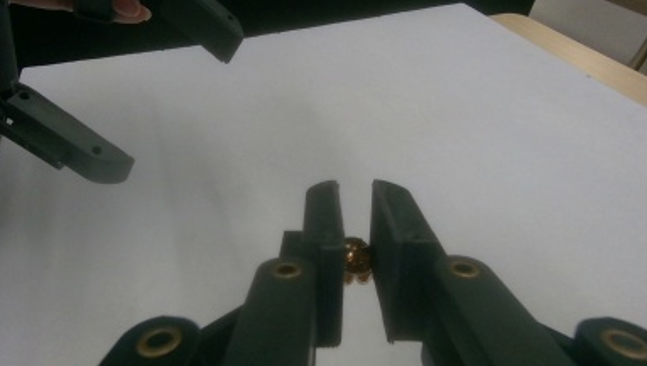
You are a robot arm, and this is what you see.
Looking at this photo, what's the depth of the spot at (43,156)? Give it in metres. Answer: About 0.126 metres.
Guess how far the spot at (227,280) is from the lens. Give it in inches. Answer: I'd say 7.7 inches.
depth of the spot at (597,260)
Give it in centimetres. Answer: About 20.3 centimetres from the camera.
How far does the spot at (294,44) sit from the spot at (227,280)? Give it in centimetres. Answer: I get 27.5 centimetres.
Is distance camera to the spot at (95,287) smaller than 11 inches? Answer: yes
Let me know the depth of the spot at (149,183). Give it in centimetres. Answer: Its depth is about 24.5 centimetres.
